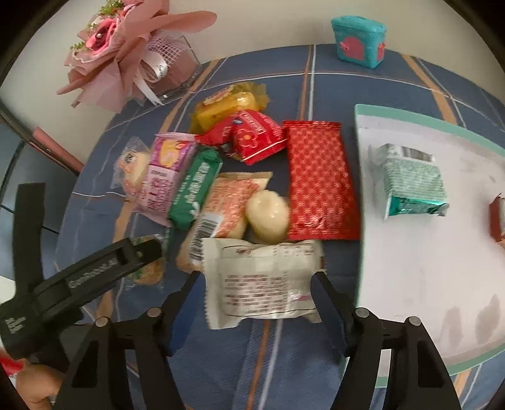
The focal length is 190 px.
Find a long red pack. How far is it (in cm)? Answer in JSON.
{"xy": [319, 180], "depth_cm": 15.1}
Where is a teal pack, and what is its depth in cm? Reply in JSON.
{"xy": [410, 180], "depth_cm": 10.9}
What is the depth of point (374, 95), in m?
0.175
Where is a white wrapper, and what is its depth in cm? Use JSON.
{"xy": [259, 281], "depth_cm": 11.4}
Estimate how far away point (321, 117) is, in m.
0.185
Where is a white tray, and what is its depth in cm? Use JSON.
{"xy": [410, 268], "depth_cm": 11.3}
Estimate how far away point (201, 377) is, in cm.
13.0
